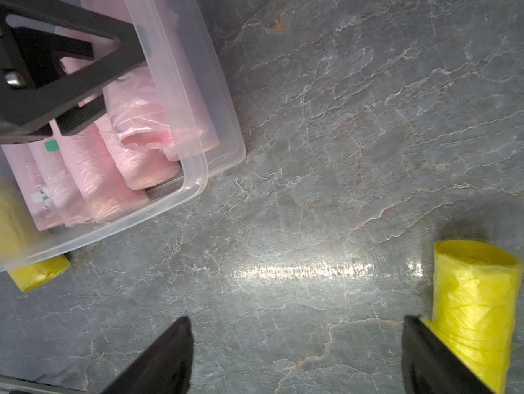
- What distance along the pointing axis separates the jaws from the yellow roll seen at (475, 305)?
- 2.2 in
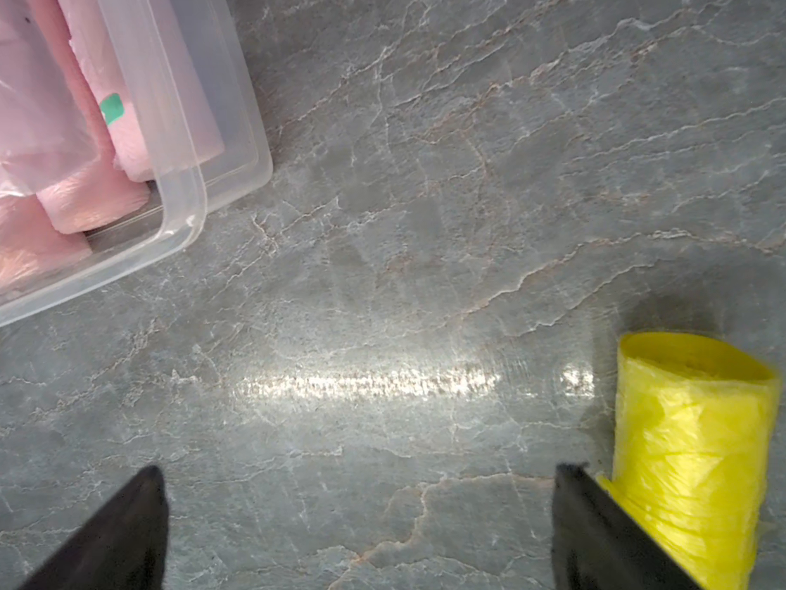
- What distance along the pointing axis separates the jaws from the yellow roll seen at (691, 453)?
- 2.2 in
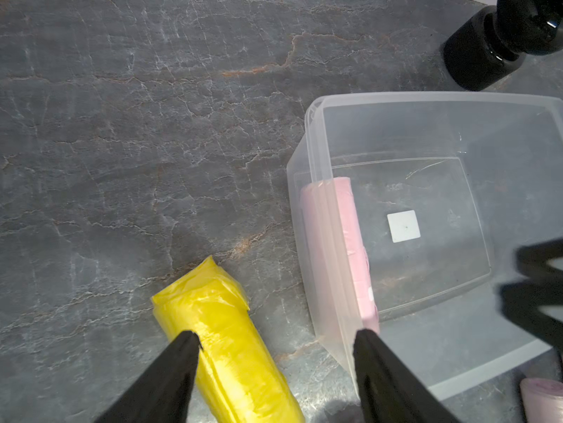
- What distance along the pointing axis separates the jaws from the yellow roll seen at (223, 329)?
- 1.9 in
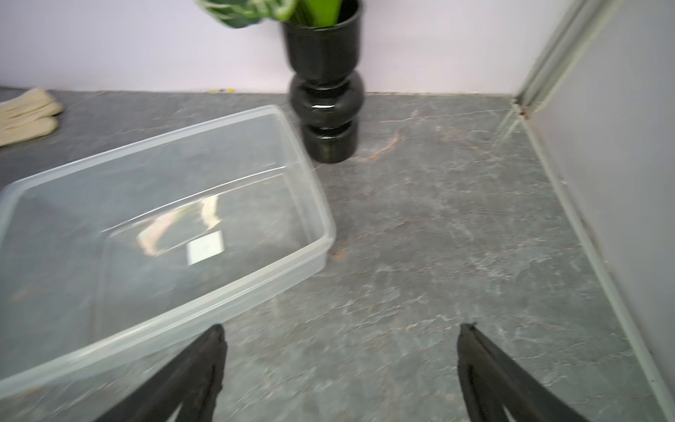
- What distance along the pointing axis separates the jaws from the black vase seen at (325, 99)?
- 9.7 in
